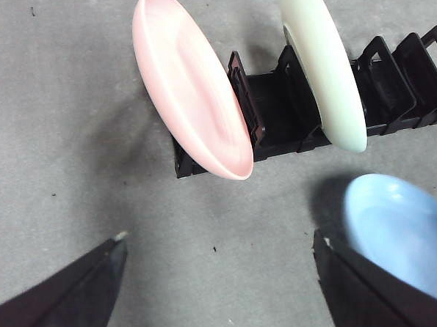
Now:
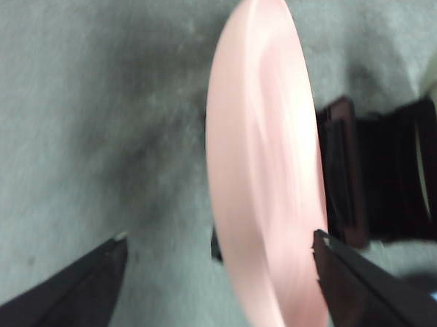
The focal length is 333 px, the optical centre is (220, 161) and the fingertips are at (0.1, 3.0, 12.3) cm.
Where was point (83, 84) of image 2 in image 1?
[70, 86]
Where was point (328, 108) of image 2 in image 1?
[230, 66]
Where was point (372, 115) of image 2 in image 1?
[269, 72]
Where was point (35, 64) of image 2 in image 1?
[37, 79]
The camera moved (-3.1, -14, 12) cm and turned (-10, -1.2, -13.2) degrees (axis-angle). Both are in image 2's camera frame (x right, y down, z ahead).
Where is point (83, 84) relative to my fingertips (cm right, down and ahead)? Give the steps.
In image 1: (70, 86)
Lens distortion: small
Corrected for the turn = (70, 86) rotated by (10, 1.2, 13.2) degrees = (98, -11)
Parallax in y = -11 - 84 = -95 px
Pixels from centre = -11 - 161 = -172 px
Depth = (focal length × move down - pixels from centre × move ahead) / parallax = (333 × (-14) - (-172) × 12) / (-95) = (-4662 - (-2064)) / (-95) = -2598 / (-95) = 27.3 cm
Right of the camera = (x - centre x) × depth / focal length = (83 - 220) × 27.3 / 333 = -11.2 cm
Down from the camera = (y - centre y) × depth / focal length = (84 - 161) × 27.3 / 333 = -6.3 cm
Offset = (right, down, depth) - fingertips = (-11.2, -6.3, 27.3) - (0.1, 3.0, 12.3) = (-11.3, -9.3, 15.0) cm
Between the fingers? no
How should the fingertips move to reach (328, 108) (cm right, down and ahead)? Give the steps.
In image 1: (230, 66)
Lens distortion: small
Corrected for the turn = (230, 66) rotated by (10, 1.2, 13.2) degrees = (268, 6)
Parallax in y = 6 - 108 = -102 px
Pixels from centre = 6 - 161 = -155 px
Depth = (focal length × move down - pixels from centre × move ahead) / parallax = (333 × (-14) - (-155) × 12) / (-102) = (-4662 - (-1860)) / (-102) = -2802 / (-102) = 27.5 cm
Right of the camera = (x - centre x) × depth / focal length = (328 - 220) × 27.5 / 333 = 8.9 cm
Down from the camera = (y - centre y) × depth / focal length = (108 - 161) × 27.5 / 333 = -4.4 cm
Offset = (right, down, depth) - fingertips = (8.9, -4.4, 27.5) - (0.1, 3.0, 12.3) = (8.8, -7.4, 15.2) cm
Between the fingers? no
